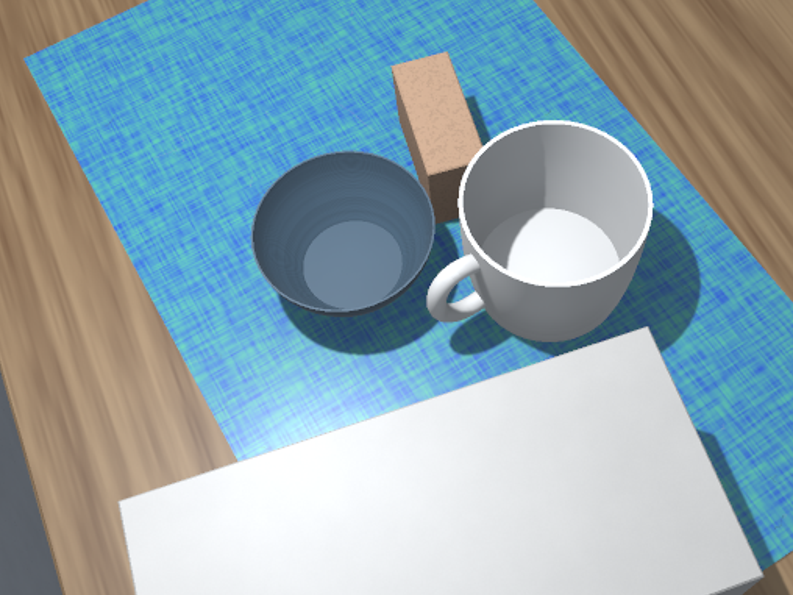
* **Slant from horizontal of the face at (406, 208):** 62°
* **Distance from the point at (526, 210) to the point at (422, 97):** 8.6 cm
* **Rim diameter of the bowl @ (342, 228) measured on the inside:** 9.4 cm
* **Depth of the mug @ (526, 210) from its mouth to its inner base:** 7.5 cm
